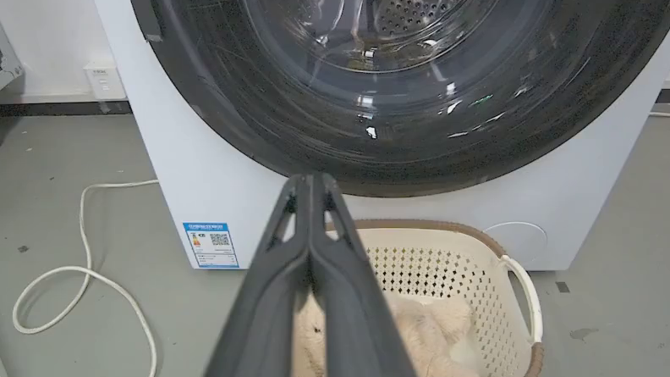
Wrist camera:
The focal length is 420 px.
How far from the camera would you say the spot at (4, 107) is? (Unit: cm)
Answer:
Depth: 113.9 centimetres.
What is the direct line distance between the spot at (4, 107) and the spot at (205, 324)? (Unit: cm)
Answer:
approx 101.5 centimetres
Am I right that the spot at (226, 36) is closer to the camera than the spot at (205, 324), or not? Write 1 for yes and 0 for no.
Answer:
1
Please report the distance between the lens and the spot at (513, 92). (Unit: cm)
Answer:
That's 42.9 centimetres.
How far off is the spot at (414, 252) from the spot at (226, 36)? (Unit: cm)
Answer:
39.3 centimetres
